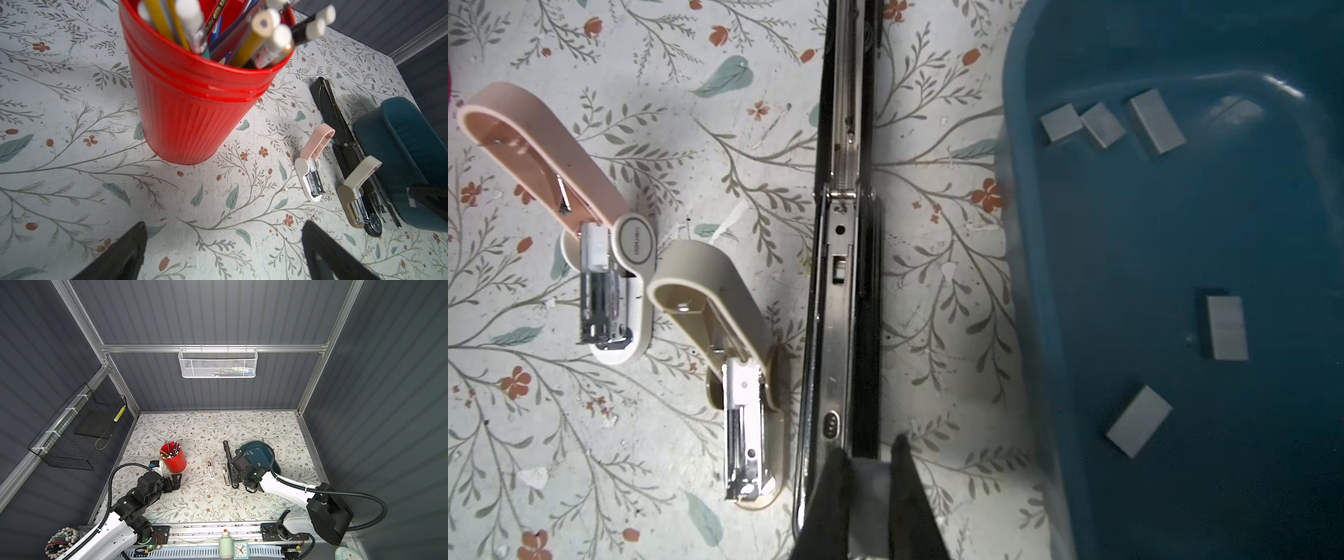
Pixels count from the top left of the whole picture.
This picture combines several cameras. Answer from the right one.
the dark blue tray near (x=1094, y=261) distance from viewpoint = 0.159 m
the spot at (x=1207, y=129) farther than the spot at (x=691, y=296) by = 0.061 m
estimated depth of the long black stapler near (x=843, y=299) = 0.138 m
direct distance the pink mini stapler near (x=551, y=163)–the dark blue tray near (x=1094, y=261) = 0.220 m
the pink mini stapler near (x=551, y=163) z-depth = 0.120 m
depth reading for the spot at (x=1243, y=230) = 0.159 m
